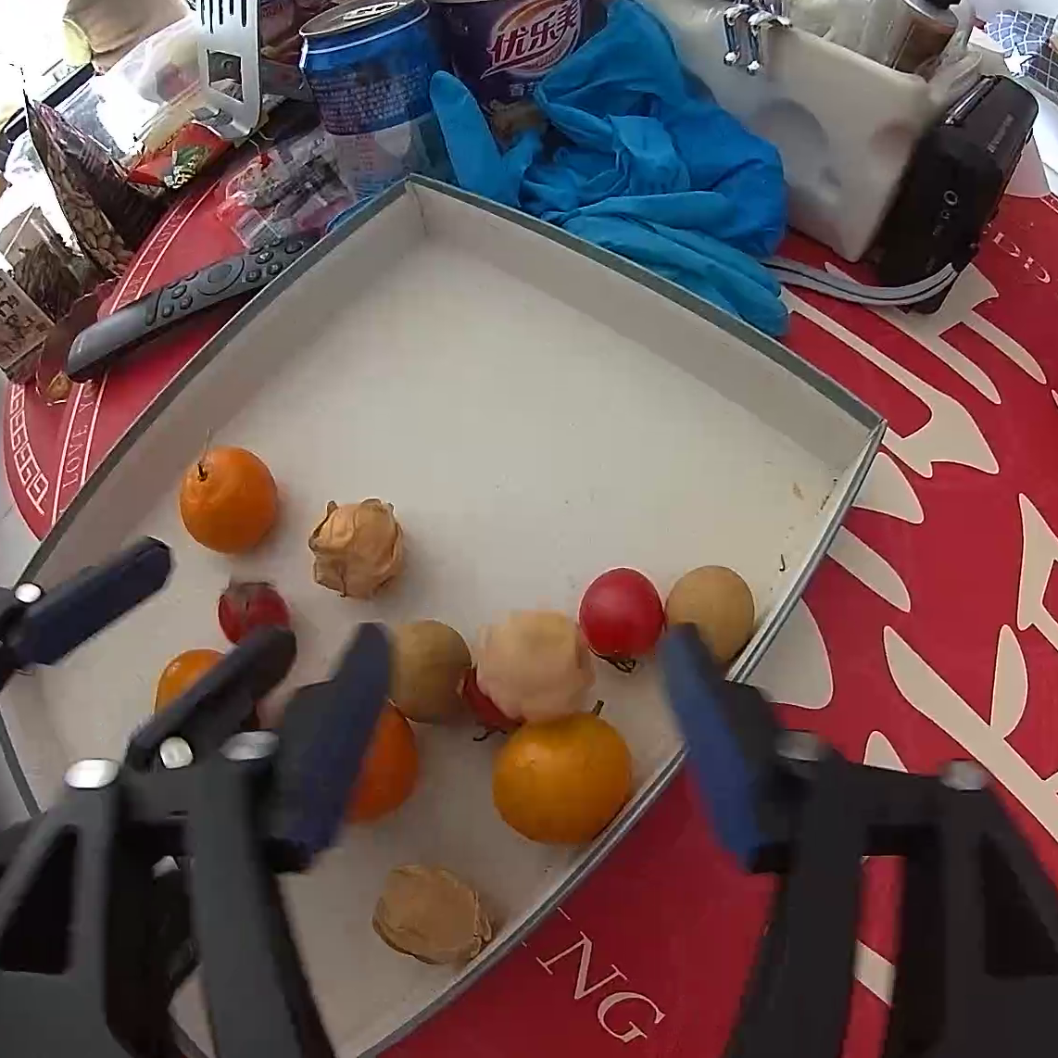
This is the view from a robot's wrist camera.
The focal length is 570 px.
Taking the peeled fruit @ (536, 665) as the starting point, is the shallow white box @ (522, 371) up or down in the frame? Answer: up
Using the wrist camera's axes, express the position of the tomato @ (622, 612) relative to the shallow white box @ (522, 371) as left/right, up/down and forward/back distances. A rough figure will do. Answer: right: 3 centimetres; down: 7 centimetres; back: 6 centimetres
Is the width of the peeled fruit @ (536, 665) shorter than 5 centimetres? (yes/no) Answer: yes
